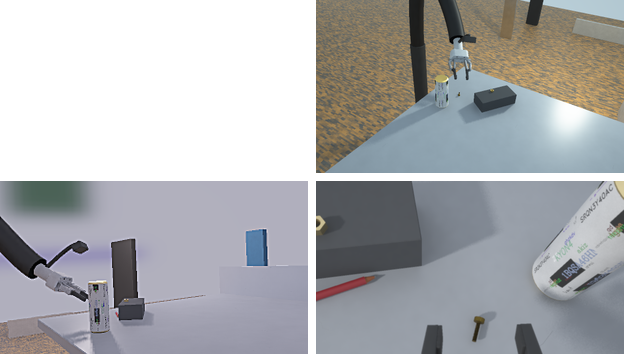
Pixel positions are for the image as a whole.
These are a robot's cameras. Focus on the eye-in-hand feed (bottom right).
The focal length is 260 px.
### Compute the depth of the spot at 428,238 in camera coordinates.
Depth: 26.2 centimeters.

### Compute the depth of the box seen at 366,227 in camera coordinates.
Depth: 20.0 centimeters.

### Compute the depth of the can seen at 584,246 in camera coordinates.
Depth: 18.1 centimeters.

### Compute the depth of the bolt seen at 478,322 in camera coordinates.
Depth: 22.5 centimeters.

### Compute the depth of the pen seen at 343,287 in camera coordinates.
Depth: 21.8 centimeters.

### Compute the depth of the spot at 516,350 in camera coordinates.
Depth: 22.6 centimeters.

